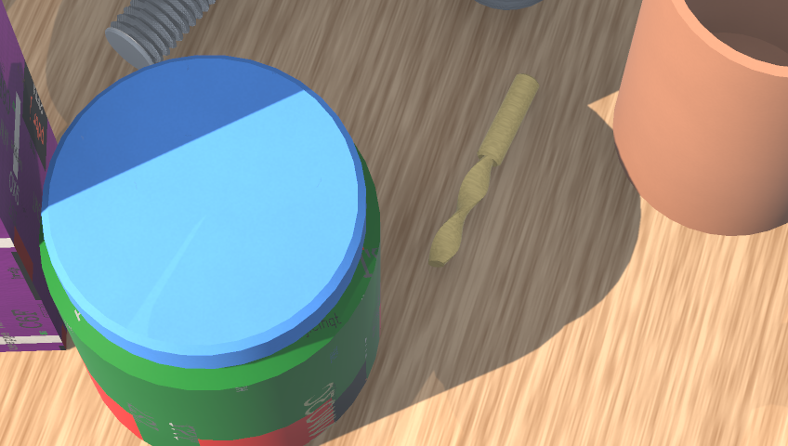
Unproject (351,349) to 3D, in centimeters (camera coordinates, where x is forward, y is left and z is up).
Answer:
(52.4, 1.1, -3.4)

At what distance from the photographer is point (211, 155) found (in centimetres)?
49.4

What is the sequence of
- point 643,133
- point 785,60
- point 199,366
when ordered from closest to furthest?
point 199,366
point 643,133
point 785,60

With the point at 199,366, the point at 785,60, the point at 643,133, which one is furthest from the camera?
the point at 785,60

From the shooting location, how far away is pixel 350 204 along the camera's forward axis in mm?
489

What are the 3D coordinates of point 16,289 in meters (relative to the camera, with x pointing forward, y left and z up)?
(0.529, 0.102, -0.018)

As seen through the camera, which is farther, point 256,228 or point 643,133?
point 643,133

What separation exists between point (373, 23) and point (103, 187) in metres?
0.156

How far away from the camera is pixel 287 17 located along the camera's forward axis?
622mm

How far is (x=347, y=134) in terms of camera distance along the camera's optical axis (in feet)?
1.632

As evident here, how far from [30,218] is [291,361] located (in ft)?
0.282

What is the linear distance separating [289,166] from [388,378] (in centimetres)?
10.7

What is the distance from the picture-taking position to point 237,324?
477 millimetres

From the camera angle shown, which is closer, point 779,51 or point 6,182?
point 6,182

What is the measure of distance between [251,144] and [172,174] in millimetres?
21

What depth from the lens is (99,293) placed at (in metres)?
0.480

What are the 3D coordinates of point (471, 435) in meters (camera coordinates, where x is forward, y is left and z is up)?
(0.572, -0.023, -0.062)

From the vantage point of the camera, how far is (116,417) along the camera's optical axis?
0.566 metres

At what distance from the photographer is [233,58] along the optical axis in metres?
0.505

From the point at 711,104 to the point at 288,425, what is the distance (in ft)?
0.473

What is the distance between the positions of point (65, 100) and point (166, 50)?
3.7 cm

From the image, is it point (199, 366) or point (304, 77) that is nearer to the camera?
point (199, 366)

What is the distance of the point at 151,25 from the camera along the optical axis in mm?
594
